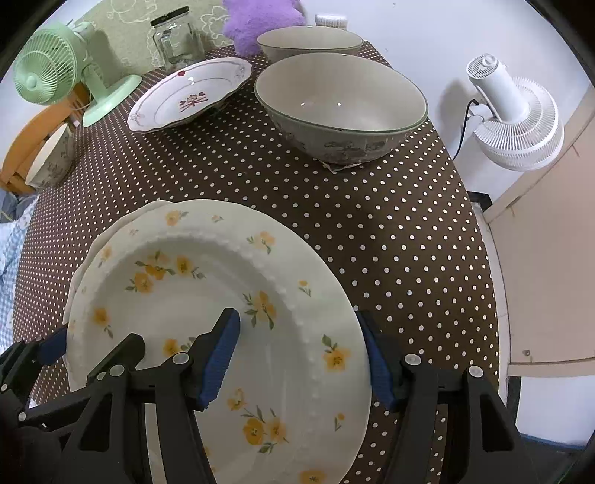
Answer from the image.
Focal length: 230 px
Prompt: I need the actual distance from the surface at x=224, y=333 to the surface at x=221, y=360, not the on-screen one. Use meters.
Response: 0.012 meters

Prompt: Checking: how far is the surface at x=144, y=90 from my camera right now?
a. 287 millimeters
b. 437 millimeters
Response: a

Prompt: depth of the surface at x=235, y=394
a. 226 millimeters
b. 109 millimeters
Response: b

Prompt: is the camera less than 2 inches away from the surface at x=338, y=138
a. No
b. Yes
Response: a

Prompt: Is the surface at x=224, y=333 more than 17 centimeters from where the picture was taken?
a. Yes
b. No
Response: b

